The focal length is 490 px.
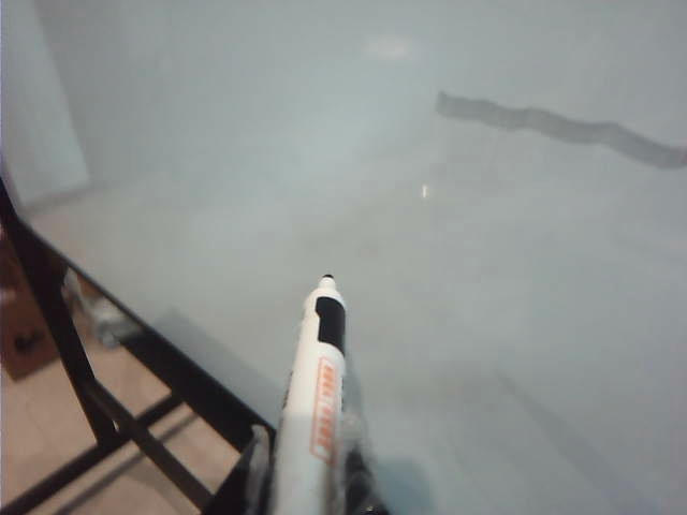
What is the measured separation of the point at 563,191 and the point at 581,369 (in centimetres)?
8.1

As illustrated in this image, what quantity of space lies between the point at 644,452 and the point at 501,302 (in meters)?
0.086

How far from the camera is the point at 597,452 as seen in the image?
8.89 inches

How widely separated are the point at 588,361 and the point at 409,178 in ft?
0.372

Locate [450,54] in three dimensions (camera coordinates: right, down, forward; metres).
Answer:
(0.041, -0.083, 0.202)

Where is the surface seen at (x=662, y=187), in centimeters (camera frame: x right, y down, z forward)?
(10.6, -2.3, 16.5)

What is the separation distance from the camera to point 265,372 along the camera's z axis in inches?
16.89

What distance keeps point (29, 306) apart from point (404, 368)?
138.5 cm

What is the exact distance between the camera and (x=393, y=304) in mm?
279

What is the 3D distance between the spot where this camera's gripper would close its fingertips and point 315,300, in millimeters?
63

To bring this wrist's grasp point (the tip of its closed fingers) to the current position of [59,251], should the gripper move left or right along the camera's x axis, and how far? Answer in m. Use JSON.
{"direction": "left", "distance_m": 0.403}

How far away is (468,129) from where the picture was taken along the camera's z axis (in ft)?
0.678

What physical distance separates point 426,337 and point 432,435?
0.073 metres

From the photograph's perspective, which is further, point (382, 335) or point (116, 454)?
point (116, 454)

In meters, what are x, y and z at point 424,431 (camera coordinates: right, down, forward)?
(0.047, 0.110, 0.307)

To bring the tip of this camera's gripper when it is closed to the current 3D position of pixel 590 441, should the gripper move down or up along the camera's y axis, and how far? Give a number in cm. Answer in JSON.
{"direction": "down", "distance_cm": 4.8}

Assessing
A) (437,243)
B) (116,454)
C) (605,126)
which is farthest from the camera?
(116,454)

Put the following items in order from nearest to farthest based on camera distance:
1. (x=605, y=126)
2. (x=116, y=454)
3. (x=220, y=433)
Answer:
(x=605, y=126) → (x=220, y=433) → (x=116, y=454)

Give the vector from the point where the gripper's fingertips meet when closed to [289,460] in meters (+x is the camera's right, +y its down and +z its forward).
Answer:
(-0.003, 0.004, 0.003)

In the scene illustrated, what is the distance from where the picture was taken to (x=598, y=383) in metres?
0.211

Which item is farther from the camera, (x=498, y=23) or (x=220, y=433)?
(x=220, y=433)

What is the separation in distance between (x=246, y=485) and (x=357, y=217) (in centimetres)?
19.9

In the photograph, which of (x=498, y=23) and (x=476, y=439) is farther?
(x=476, y=439)

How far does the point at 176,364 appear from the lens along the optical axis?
53.2cm

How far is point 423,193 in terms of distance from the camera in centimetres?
23.4

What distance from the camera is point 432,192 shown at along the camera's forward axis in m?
0.230

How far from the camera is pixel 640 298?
185 mm
